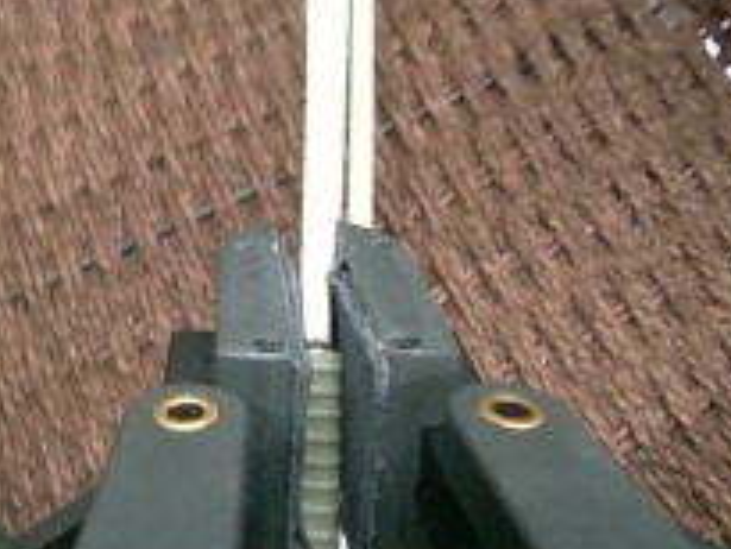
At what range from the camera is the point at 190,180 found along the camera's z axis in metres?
0.23

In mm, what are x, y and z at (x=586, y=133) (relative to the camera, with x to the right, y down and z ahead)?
(63, -42, 240)

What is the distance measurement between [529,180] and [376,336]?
0.529 ft

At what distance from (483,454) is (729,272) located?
0.599ft

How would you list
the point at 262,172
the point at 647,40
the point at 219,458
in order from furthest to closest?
the point at 647,40 → the point at 262,172 → the point at 219,458

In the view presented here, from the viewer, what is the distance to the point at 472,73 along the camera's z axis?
24.5 cm

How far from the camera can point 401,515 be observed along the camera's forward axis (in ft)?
0.27

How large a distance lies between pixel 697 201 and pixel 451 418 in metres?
0.18

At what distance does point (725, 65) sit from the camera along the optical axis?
250 millimetres

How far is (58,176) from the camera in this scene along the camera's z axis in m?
0.22

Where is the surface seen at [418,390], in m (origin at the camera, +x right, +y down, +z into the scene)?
(0.005, 0.012, 0.081)

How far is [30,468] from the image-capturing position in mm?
193

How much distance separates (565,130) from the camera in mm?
240

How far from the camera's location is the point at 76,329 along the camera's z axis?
0.21 meters

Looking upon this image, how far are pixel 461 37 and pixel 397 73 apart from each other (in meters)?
0.02

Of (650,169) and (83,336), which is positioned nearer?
(83,336)

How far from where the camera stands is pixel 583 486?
0.07 m

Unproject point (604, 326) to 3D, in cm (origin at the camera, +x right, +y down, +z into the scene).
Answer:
(6.2, 1.3, 22.1)

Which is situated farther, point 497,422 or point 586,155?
point 586,155

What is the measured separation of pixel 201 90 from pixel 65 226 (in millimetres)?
60

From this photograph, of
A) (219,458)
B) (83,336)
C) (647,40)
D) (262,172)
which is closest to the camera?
(219,458)

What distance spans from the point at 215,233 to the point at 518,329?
87mm

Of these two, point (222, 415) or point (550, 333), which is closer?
point (222, 415)
